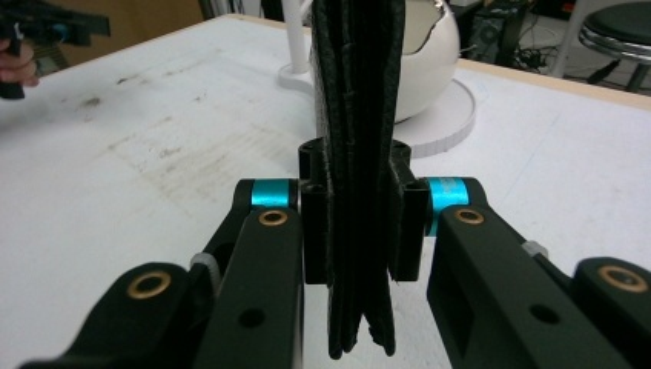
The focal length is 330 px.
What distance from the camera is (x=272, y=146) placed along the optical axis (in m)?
0.33

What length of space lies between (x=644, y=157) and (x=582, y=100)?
96 mm

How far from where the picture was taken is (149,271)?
61 millimetres

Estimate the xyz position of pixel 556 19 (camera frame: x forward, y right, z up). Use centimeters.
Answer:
(230.0, 160.8, 114.4)

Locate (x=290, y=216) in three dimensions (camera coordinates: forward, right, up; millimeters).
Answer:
(77, -8, -7)

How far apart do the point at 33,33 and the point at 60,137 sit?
11.4 cm

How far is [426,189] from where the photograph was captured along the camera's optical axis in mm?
84

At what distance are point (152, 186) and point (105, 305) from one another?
278mm

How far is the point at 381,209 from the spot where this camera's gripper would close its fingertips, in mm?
22

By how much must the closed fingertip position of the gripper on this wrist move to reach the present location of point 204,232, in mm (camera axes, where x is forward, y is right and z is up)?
(143, -101, -31)

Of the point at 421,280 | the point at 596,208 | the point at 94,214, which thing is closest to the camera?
the point at 421,280

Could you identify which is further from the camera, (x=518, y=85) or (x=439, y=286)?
(x=518, y=85)

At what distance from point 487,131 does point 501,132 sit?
12 millimetres

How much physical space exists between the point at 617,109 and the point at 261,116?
14.31 inches

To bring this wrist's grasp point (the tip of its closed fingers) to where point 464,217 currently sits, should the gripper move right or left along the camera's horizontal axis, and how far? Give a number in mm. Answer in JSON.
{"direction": "right", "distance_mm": 23}

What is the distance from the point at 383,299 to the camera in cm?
9.7

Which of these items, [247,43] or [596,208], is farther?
[247,43]

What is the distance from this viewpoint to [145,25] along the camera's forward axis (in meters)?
1.76

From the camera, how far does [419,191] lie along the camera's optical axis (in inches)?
3.30

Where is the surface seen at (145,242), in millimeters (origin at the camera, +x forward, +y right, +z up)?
(255, -138, -45)

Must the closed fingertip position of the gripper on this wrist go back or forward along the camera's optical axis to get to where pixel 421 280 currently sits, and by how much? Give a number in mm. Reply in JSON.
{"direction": "forward", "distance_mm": 95}

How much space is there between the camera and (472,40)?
161.1cm

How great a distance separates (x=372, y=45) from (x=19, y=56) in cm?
47.0

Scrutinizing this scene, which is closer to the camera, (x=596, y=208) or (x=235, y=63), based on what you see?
(x=596, y=208)

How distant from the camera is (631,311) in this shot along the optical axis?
52mm

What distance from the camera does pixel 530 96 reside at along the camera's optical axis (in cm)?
35.8

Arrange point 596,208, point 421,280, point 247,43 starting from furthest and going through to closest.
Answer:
point 247,43, point 596,208, point 421,280
